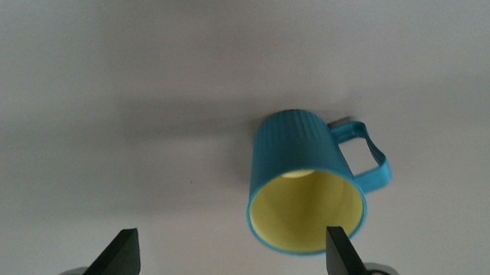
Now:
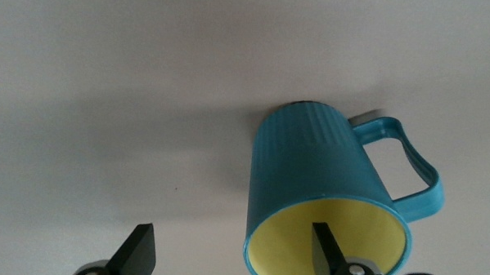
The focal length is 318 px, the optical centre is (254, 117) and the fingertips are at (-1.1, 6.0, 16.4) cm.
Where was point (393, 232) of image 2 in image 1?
[355, 200]
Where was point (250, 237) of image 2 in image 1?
[252, 201]
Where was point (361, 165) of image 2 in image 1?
[333, 153]
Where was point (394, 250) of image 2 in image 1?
[356, 214]
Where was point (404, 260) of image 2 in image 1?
[363, 222]
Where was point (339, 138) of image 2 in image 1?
[317, 135]
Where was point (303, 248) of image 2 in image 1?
[289, 214]
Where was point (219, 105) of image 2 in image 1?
[228, 113]
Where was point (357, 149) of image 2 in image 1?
[331, 143]
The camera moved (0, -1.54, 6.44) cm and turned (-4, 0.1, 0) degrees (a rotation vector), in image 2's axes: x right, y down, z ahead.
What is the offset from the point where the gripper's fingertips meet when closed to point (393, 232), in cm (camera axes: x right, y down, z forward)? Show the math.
In image 1: (355, 200)
Lens distortion: small
Corrected for the turn = (355, 200) rotated by (4, -0.1, 0) degrees = (353, 177)
Disparity in y = 177 - 232 = -55 px
Pixels from centre = 177 - 117 = 60 px
Depth = (focal length * move down - pixels from centre * move ahead) / disparity = (318 * (-1.54) - 60 * 6.44) / (-55) = (-489.72 - 386.4) / (-55) = -876.12 / (-55) = 15.9 cm
Right of the camera: about 7.1 cm
Down from the camera: about 5.8 cm
From the fingertips = (right, down, depth) - fingertips = (7.1, 5.8, 15.9) - (-1.1, 6.0, 16.4) = (8.2, -0.2, -0.5) cm
Between the fingers? no
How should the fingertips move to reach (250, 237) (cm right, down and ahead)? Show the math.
In image 1: (252, 201)
Lens distortion: small
Corrected for the turn = (252, 201) rotated by (4, -0.1, 0) degrees = (251, 178)
Disparity in y = 178 - 237 = -59 px
Pixels from centre = 178 - 117 = 61 px
Depth = (focal length * move down - pixels from centre * move ahead) / disparity = (318 * (-1.54) - 61 * 6.44) / (-59) = (-489.72 - 392.84) / (-59) = -882.56 / (-59) = 15.0 cm
Right of the camera = (x - centre x) * depth / focal length = (250 - 254) * 15.0 / 318 = -0.2 cm
Down from the camera = (y - centre y) * depth / focal length = (237 - 117) * 15.0 / 318 = 5.7 cm
From the fingertips = (right, down, depth) - fingertips = (-0.2, 5.7, 15.0) - (-1.1, 6.0, 16.4) = (0.9, -0.3, -1.4) cm
Between the fingers? yes
